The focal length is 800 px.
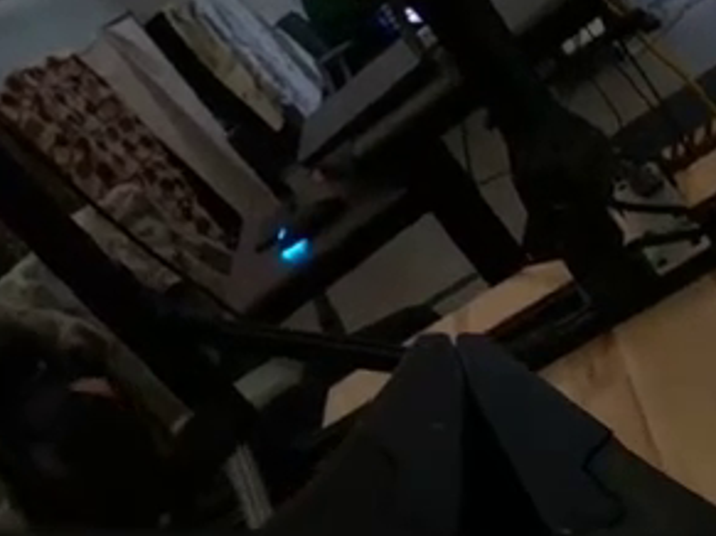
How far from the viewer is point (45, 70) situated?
3.618 m

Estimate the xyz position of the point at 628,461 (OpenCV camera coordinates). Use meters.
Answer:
(0.023, 0.016, 0.067)

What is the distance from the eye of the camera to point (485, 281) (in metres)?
1.213

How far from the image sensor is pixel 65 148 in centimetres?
351.0

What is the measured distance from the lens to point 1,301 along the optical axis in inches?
52.43

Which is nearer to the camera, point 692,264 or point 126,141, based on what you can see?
point 692,264

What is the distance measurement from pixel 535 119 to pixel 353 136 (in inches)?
23.77

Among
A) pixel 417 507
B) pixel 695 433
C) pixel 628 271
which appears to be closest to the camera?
pixel 417 507

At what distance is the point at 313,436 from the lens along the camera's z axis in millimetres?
836

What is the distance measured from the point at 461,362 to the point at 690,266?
61.7 centimetres

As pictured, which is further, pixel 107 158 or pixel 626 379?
pixel 107 158

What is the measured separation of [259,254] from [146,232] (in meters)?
0.365

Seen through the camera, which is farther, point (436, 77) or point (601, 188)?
point (436, 77)

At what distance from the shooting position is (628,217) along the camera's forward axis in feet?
2.333

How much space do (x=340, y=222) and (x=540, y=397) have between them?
111.1cm

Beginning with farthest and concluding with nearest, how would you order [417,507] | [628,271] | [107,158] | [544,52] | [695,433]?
[107,158]
[544,52]
[628,271]
[695,433]
[417,507]

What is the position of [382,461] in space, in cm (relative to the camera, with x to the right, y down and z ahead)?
(0.2, 1.6, 6.9)

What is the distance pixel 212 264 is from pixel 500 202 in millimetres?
702

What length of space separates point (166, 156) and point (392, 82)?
289.0cm

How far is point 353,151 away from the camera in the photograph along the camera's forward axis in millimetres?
1172

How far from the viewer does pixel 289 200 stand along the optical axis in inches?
55.77

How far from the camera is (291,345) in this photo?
716 mm

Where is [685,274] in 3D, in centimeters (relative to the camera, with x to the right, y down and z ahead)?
(27.1, 0.5, 65.4)
